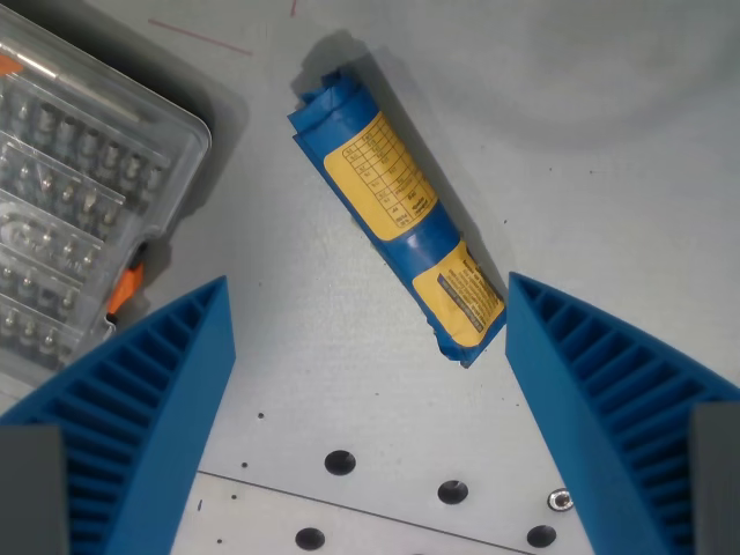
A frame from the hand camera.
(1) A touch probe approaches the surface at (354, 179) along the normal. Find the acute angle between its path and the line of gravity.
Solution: 22 degrees.
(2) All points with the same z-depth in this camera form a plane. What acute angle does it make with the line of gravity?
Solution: 67 degrees.
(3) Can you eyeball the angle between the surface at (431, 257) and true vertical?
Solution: 88 degrees.
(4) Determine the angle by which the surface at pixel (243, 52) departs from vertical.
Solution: 90 degrees.
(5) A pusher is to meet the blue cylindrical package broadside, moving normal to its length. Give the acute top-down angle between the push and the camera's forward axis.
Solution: 57 degrees.
